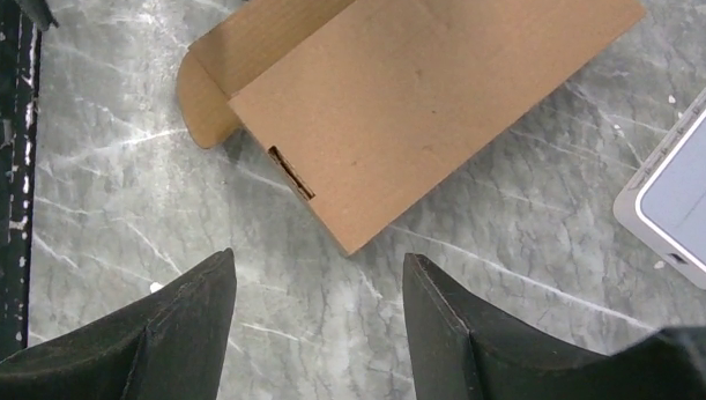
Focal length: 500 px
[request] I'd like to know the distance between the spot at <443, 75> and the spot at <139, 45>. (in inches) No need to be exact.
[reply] 7in
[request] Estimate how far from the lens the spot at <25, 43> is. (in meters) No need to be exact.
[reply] 0.28m
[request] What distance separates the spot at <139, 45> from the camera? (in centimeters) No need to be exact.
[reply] 28cm
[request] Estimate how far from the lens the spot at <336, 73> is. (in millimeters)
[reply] 231mm
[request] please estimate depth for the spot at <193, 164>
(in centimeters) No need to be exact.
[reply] 28cm
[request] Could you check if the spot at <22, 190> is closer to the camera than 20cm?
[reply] No
